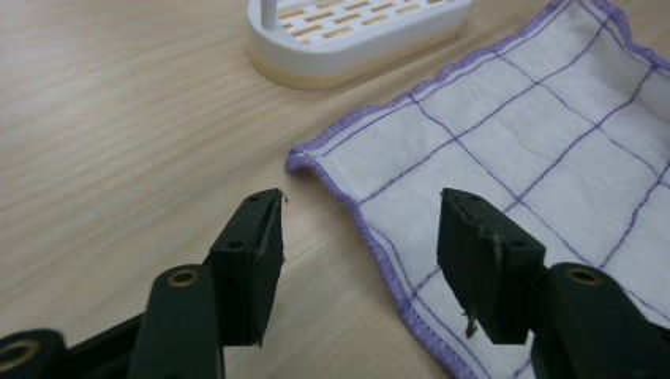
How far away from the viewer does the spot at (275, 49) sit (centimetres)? About 17.1 cm.
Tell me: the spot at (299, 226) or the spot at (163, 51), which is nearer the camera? The spot at (299, 226) is the nearer one.
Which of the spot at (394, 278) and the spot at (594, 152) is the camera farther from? Farther: the spot at (594, 152)
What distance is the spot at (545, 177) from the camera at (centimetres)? The depth is 18.2 cm.
